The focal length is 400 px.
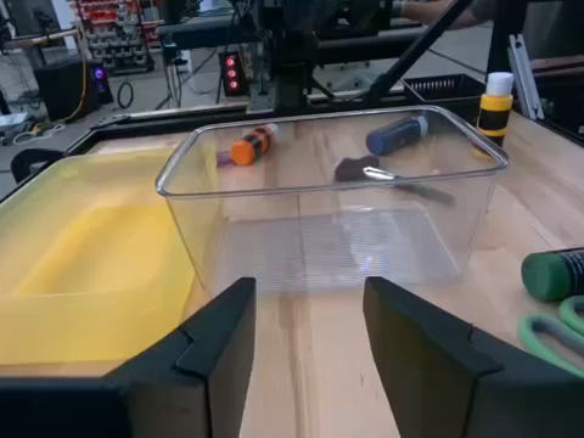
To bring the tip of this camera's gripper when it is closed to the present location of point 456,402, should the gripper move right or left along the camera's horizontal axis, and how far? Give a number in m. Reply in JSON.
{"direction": "right", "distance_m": 0.021}

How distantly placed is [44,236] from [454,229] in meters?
0.39

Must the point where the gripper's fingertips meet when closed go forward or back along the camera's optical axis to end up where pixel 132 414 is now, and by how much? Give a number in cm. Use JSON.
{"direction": "back", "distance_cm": 7.5}

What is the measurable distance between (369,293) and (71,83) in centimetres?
494.6

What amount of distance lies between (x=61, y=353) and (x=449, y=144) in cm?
34.6

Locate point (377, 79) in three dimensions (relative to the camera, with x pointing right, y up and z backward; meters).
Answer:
(0.149, 0.242, -0.693)

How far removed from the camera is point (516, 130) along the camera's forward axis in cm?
58.1

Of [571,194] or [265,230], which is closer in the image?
[265,230]

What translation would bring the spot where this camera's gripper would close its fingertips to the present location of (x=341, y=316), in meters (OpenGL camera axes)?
(0.030, -0.052, -0.183)

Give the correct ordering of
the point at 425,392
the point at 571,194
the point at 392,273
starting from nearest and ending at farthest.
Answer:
the point at 425,392
the point at 392,273
the point at 571,194

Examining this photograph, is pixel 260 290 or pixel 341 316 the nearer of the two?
pixel 341 316

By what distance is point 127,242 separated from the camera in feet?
1.33

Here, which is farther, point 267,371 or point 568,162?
point 568,162

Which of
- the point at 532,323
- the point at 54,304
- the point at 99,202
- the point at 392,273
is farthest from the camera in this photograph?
the point at 99,202

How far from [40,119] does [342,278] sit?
4.79 metres

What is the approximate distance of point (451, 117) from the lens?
339 millimetres

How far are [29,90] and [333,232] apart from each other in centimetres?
530.0

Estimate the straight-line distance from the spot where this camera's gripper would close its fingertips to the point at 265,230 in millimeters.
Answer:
181

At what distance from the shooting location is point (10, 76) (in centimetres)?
445.2

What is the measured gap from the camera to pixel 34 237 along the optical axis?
0.39 metres

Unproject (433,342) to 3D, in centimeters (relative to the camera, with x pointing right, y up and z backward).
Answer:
(2.5, -2.2, -7.0)

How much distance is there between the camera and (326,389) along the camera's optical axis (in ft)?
0.79

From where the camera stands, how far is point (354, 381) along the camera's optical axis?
244mm

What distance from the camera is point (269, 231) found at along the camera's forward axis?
0.950ft

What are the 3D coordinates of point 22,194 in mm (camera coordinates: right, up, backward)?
(-276, 26, -390)

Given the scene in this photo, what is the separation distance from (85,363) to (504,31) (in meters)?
0.75

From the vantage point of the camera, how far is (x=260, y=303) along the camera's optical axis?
1.020ft
